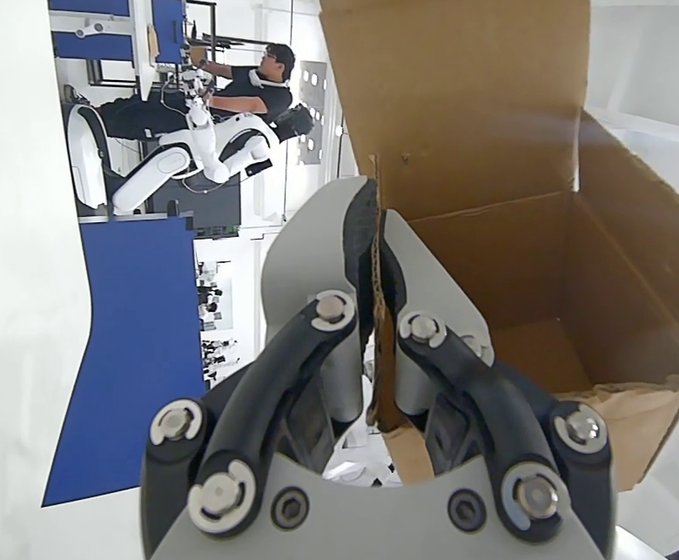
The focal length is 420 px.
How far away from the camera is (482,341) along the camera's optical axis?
9.0 centimetres

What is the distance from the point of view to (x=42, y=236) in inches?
15.34

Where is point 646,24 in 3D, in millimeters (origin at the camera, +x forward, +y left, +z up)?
(4181, -3659, 3005)

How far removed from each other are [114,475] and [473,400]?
117.6 cm

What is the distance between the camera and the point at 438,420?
88 millimetres

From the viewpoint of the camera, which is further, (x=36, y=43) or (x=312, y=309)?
(x=36, y=43)

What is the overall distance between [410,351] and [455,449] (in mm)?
21

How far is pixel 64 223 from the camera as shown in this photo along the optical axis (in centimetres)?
45.9

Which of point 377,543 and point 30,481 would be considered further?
point 30,481

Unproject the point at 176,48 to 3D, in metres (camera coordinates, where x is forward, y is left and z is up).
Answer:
(2.404, 0.998, 1.389)

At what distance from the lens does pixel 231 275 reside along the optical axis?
770.8cm

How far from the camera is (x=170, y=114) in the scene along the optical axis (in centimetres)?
236.2

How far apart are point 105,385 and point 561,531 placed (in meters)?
1.110

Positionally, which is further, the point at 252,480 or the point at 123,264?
the point at 123,264

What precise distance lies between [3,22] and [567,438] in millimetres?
438

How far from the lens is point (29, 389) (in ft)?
1.151

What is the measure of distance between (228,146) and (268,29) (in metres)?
5.347

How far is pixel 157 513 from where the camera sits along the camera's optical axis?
70 mm

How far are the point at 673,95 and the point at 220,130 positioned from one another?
503.7 cm

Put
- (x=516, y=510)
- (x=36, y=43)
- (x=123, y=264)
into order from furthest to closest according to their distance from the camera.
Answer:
(x=123, y=264) → (x=36, y=43) → (x=516, y=510)

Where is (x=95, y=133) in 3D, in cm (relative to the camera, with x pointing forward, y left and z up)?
(212.9, 125.9, 74.6)

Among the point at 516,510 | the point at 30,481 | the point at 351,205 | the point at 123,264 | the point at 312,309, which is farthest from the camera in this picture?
the point at 123,264

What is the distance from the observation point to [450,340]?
0.282 feet
